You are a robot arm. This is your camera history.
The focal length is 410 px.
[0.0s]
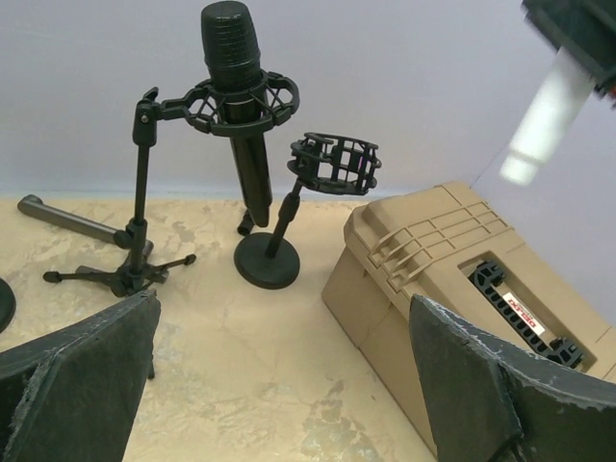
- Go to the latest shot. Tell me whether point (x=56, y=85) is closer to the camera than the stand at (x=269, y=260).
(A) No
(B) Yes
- B
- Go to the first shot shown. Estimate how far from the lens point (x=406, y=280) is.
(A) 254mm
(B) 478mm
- B
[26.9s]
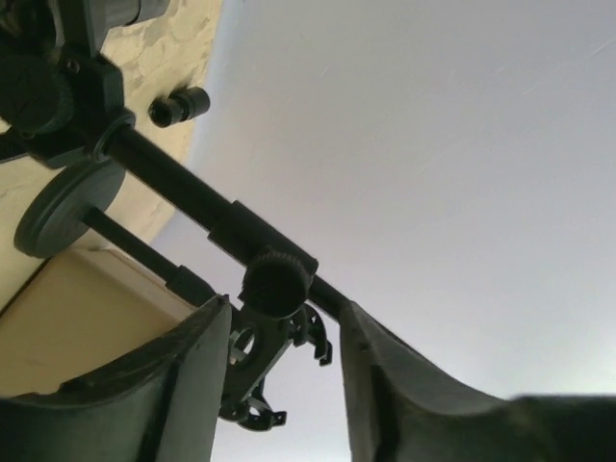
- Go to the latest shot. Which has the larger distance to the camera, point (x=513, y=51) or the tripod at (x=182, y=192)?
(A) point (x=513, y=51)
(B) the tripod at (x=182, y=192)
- A
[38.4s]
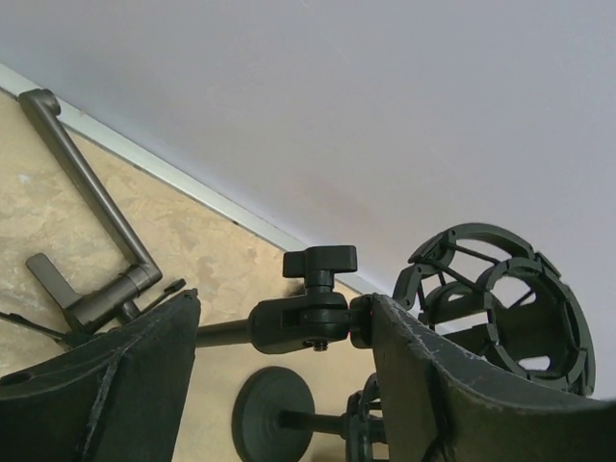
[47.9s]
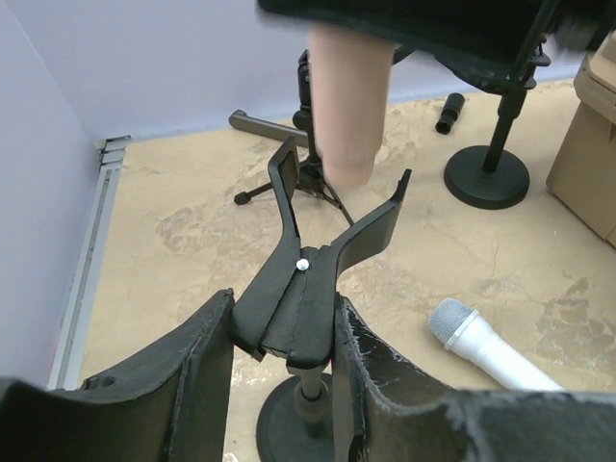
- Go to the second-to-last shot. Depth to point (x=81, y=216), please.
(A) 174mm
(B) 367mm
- B
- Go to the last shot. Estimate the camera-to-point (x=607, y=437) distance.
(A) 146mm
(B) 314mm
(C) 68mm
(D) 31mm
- D
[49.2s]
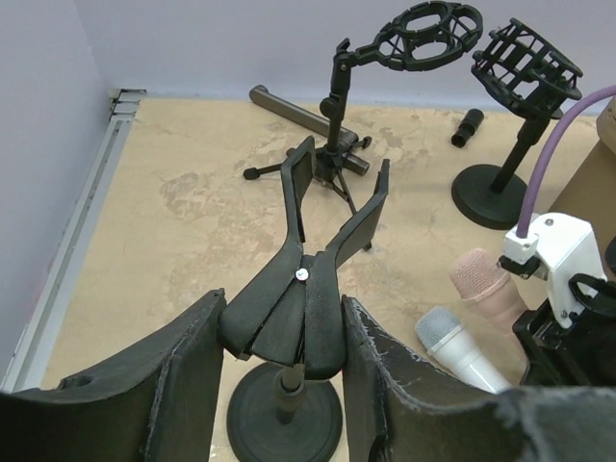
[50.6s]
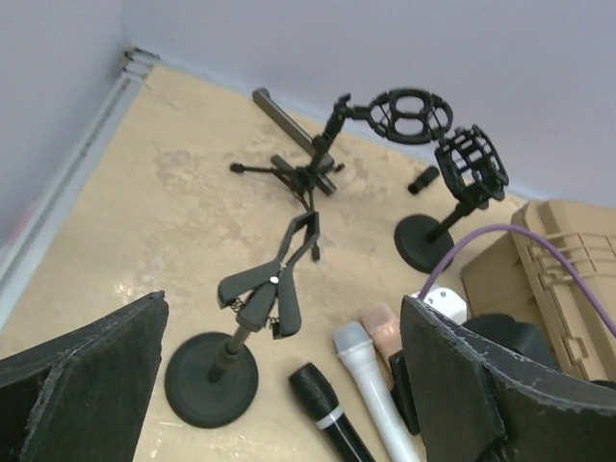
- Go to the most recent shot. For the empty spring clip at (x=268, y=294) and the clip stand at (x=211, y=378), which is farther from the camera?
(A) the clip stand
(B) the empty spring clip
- A
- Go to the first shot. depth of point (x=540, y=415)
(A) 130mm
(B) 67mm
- B
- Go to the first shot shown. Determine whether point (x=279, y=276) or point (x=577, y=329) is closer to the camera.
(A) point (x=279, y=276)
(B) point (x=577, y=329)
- B
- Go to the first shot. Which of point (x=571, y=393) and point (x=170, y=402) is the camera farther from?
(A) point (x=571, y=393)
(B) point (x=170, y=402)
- B
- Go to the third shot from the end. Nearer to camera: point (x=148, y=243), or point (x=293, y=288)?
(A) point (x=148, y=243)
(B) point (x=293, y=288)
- B
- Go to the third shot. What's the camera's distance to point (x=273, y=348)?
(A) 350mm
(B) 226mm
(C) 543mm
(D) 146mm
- D
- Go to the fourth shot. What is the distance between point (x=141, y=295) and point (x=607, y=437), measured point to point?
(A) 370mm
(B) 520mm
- B
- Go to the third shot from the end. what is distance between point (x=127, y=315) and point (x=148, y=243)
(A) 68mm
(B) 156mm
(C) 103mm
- C
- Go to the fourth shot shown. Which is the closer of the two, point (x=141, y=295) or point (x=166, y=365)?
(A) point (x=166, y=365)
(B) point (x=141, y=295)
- A
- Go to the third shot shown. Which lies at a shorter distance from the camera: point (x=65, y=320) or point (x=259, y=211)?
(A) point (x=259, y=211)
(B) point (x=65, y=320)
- B
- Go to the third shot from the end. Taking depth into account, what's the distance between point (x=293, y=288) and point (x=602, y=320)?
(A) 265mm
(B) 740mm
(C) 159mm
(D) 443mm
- D
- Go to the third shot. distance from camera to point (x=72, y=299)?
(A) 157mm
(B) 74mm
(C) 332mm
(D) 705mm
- C
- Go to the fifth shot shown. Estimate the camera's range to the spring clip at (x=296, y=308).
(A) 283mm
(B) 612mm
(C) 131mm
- C
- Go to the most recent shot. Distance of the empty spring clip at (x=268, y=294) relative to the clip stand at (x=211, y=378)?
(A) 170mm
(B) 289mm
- B
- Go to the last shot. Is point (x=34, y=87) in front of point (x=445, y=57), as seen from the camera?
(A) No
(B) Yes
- B
